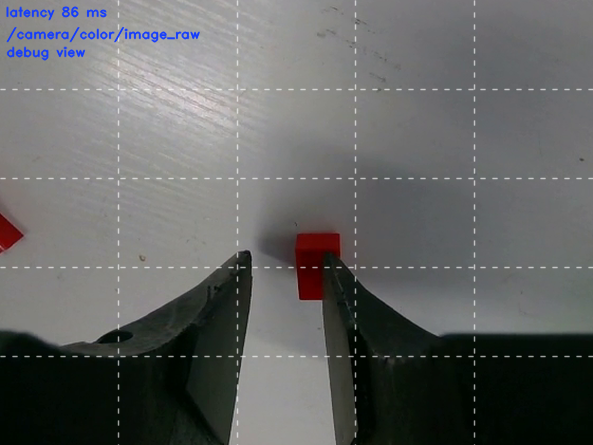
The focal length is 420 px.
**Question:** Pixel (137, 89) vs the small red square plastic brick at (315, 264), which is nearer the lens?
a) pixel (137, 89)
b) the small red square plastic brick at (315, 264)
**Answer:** a) pixel (137, 89)

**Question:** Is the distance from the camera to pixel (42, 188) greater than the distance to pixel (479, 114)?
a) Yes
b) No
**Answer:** a) Yes

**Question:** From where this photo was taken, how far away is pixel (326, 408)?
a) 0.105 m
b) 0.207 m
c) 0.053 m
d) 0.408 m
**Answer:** b) 0.207 m

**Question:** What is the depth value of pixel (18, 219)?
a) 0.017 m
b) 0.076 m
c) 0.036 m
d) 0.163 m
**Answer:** d) 0.163 m

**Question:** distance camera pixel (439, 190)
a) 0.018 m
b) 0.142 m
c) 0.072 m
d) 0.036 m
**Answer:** b) 0.142 m

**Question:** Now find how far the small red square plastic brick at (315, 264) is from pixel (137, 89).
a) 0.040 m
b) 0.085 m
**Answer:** b) 0.085 m

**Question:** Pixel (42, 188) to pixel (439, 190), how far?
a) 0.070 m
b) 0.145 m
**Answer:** b) 0.145 m

